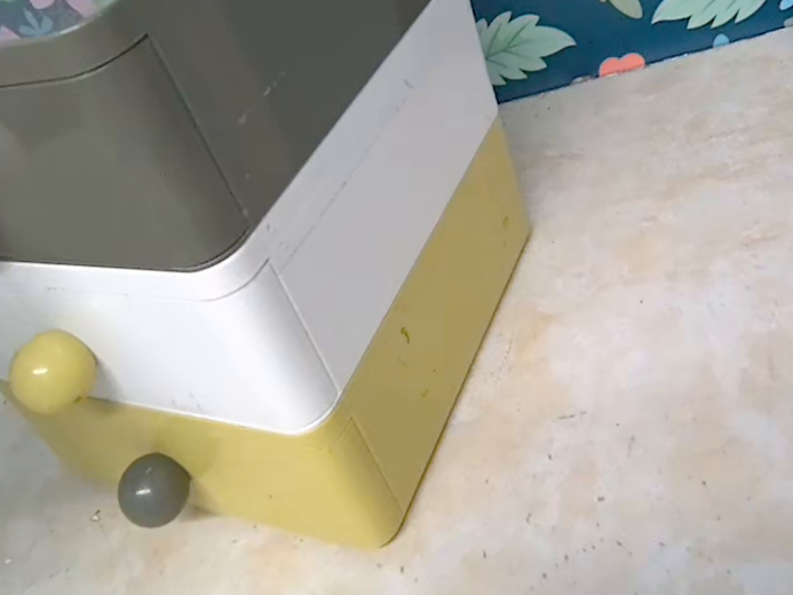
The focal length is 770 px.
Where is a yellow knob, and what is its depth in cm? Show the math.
Location: (56, 369)
Edge pixels: (13, 394), (89, 349)
Apparent size = sqrt((89 - 13)^2 + (394 - 349)^2) = 88 px
True size ≈ 3.1 cm
Depth = focal length * true size / apparent size = 770 * 3.1 / 88 = 27.1 cm
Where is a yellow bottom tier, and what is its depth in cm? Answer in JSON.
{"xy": [323, 483], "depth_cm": 28.4}
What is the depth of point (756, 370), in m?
0.319
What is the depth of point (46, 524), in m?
0.386
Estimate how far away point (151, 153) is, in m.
0.201
